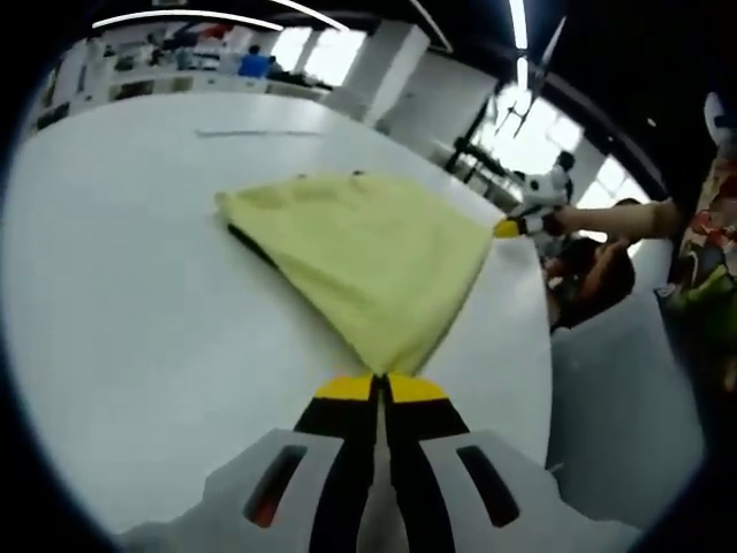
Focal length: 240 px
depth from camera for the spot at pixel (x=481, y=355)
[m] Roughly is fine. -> The depth is 0.18 m.
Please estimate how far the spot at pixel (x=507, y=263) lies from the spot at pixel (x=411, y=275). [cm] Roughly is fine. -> It comes to 26 cm.
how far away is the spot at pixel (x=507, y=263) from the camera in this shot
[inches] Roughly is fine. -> Roughly 15 in.
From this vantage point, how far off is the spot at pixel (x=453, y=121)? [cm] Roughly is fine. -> I'd estimate 376 cm.
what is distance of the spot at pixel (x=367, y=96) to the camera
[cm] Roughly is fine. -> 343 cm, roughly.
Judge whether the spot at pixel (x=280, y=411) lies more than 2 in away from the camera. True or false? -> True.
